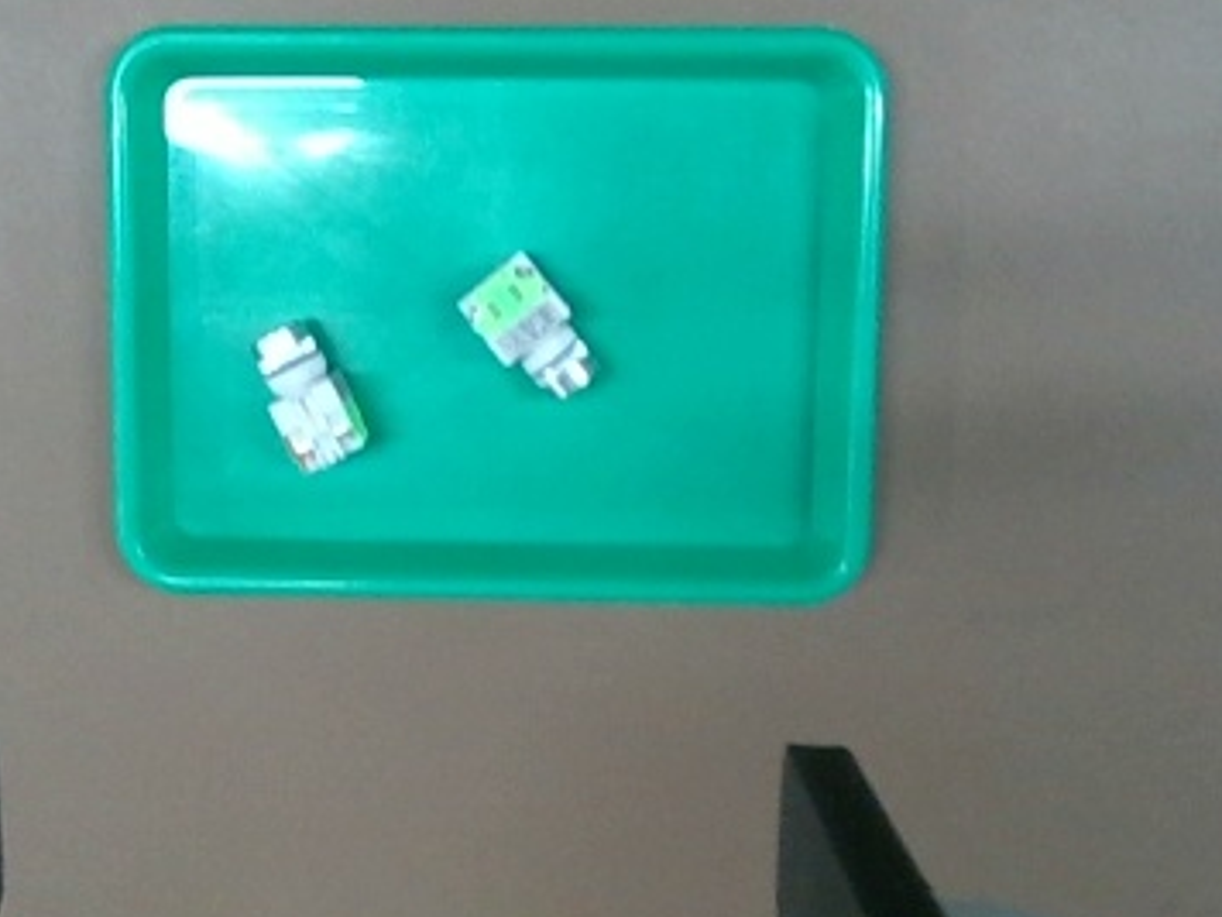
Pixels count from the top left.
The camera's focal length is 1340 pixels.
The span of the green tray at x=320, y=176 from edge to edge is 0.336 metres.
Looking through the camera, the green tray at x=320, y=176 is about 0.604 metres away.
